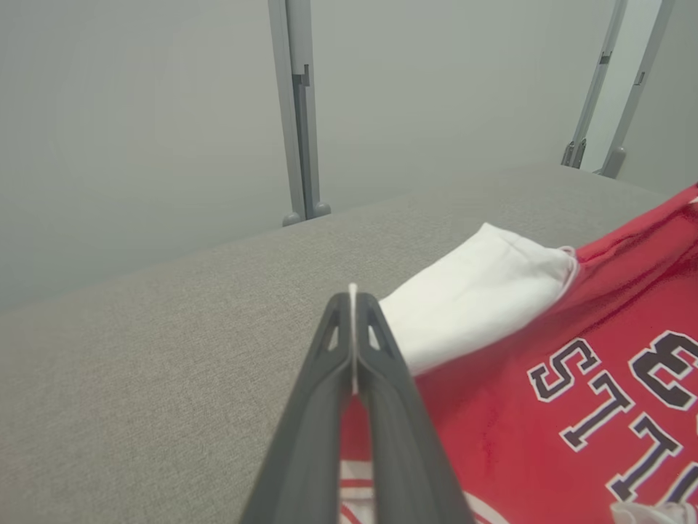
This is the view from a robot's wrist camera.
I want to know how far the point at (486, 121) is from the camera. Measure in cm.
92 cm
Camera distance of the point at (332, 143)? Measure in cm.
72 cm
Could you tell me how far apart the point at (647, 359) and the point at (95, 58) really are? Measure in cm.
67 cm
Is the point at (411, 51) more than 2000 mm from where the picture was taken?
no
